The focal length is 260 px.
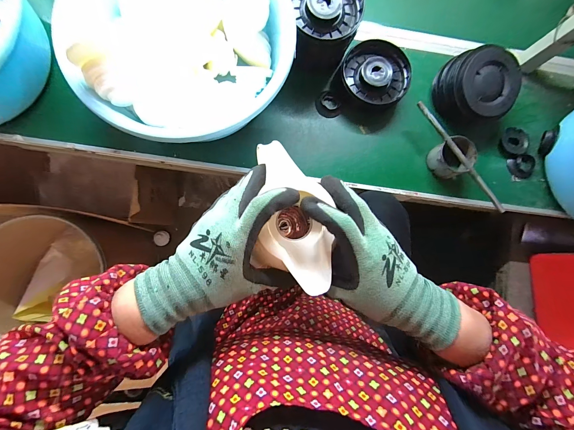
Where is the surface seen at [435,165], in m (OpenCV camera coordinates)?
(0.319, -0.108, 0.551)

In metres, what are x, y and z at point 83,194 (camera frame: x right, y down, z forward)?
(-0.833, -0.084, 1.051)

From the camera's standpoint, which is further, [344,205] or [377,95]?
[377,95]

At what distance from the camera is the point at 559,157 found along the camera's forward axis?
1.839 feet

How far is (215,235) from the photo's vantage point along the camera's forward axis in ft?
0.797

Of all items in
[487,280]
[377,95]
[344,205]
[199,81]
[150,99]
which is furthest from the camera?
[487,280]

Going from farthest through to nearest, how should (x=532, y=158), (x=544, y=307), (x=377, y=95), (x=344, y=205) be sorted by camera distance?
(x=544, y=307) > (x=532, y=158) > (x=377, y=95) > (x=344, y=205)

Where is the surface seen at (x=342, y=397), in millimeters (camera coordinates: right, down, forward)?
(47, 157, 220)

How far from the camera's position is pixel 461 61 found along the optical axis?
20.04 inches

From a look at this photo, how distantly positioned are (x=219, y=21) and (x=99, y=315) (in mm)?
528

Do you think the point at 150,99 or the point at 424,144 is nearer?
the point at 150,99

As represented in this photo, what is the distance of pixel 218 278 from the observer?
0.238 metres

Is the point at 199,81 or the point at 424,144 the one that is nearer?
the point at 199,81

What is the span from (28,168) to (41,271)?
398mm

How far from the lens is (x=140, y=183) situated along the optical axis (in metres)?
0.878

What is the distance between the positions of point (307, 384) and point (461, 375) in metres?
0.151

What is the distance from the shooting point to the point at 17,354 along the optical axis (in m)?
0.222

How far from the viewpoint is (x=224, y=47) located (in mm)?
501

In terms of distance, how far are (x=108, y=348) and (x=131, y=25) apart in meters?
0.512

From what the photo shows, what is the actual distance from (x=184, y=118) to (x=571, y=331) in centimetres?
103.5

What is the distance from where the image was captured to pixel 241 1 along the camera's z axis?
47.7 cm

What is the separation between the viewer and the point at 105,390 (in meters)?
0.251

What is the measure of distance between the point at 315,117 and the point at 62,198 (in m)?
1.119
